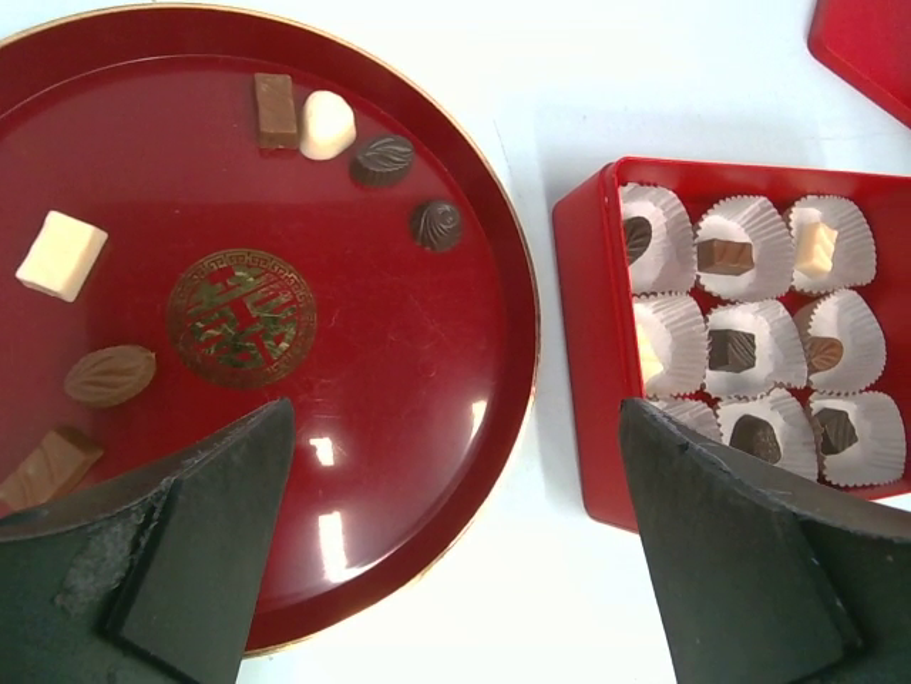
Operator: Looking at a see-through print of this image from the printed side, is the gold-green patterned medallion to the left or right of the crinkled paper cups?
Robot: left
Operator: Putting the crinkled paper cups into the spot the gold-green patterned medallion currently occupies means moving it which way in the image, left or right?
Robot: left
